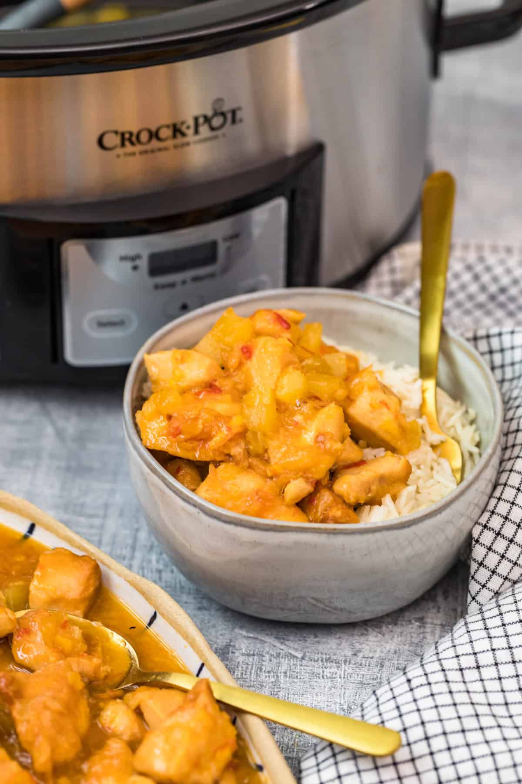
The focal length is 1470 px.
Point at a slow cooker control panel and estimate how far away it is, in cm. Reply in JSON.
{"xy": [163, 280], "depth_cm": 73.3}
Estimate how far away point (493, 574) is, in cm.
65.1
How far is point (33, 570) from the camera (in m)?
0.630
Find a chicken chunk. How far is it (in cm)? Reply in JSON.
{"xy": [192, 423], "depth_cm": 63.5}
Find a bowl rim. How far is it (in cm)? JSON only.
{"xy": [286, 525], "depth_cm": 59.4}
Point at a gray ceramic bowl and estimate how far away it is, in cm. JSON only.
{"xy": [318, 549], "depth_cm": 60.1}
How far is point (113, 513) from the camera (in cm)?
72.2
